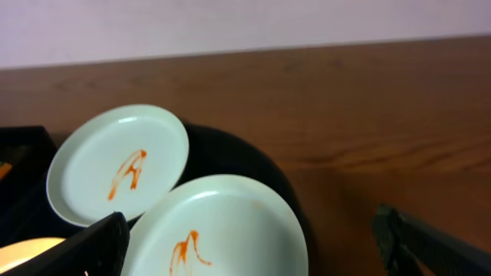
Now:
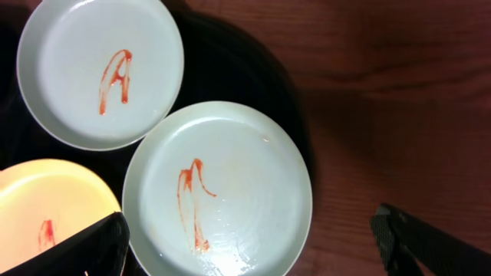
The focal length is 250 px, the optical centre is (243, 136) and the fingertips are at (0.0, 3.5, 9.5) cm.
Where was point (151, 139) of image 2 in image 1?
[151, 214]
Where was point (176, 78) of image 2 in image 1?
[180, 168]
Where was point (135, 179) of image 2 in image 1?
[131, 254]
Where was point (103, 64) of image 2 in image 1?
[122, 161]
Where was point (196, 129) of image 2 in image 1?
[195, 204]
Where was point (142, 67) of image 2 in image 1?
[153, 161]
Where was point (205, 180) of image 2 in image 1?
[200, 250]
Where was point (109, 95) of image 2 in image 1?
[120, 184]
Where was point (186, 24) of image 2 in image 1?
[192, 133]
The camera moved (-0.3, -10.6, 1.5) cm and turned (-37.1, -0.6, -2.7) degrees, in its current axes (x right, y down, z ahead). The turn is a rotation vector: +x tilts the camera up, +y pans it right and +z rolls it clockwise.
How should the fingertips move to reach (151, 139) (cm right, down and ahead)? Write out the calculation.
Match in image 1: (151, 214)
Lens distortion: small
Corrected for the turn = (151, 214) rotated by (37.1, 0.6, 2.7) degrees = (153, 42)
Shift in y = 42 - 139 = -97 px
Pixels from centre = 42 - 136 = -94 px
Depth = (focal length × move down - pixels from centre × move ahead) / shift = (250 × (-10.6) - (-94) × 1.5) / (-97) = (-2650 - (-141)) / (-97) = -2509 / (-97) = 25.9 cm
Right of the camera = (x - centre x) × depth / focal length = (151 - 243) × 25.9 / 250 = -9.5 cm
Down from the camera = (y - centre y) × depth / focal length = (139 - 136) × 25.9 / 250 = 0.3 cm
Offset = (right, down, depth) - fingertips = (-9.5, 0.3, 25.9) - (0.0, 3.5, 9.5) = (-9.5, -3.2, 16.4) cm
Between the fingers? no
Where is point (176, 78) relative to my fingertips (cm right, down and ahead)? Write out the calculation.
Match in image 1: (180, 168)
Lens distortion: small
Corrected for the turn = (180, 168) rotated by (37.1, 0.6, 2.7) degrees = (176, -11)
Shift in y = -11 - 78 = -89 px
Pixels from centre = -11 - 136 = -147 px
Depth = (focal length × move down - pixels from centre × move ahead) / shift = (250 × (-10.6) - (-147) × 1.5) / (-89) = (-2650 - (-220.5)) / (-89) = -2429.5 / (-89) = 27.3 cm
Right of the camera = (x - centre x) × depth / focal length = (176 - 243) × 27.3 / 250 = -7.3 cm
Down from the camera = (y - centre y) × depth / focal length = (78 - 136) × 27.3 / 250 = -6.3 cm
Offset = (right, down, depth) - fingertips = (-7.3, -6.3, 27.3) - (0.0, 3.5, 9.5) = (-7.3, -9.8, 17.8) cm
Between the fingers? no
